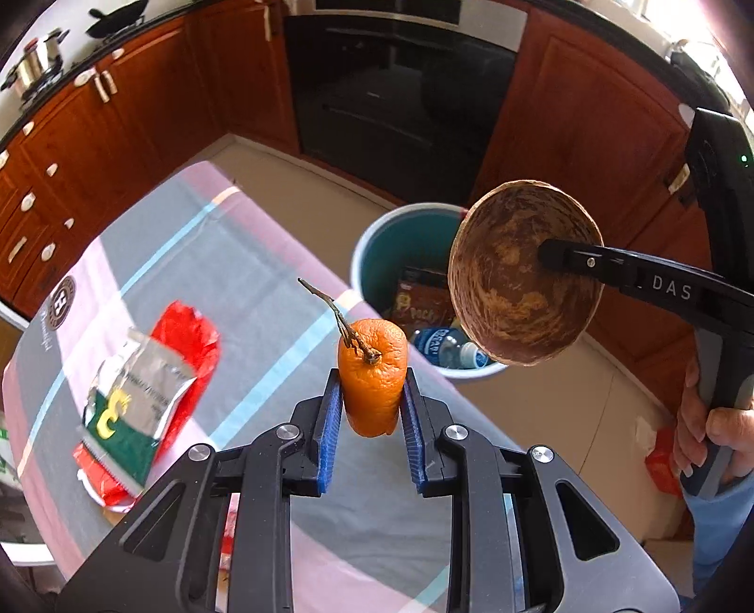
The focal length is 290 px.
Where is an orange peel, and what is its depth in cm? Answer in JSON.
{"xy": [372, 377], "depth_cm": 10.3}
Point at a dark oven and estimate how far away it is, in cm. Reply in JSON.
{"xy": [401, 95], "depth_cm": 51.5}
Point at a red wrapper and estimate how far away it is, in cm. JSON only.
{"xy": [189, 335], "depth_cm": 20.8}
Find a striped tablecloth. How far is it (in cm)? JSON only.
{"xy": [226, 255], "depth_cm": 26.4}
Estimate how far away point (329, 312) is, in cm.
23.9
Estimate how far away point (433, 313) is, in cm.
43.3
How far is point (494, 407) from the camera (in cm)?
67.0
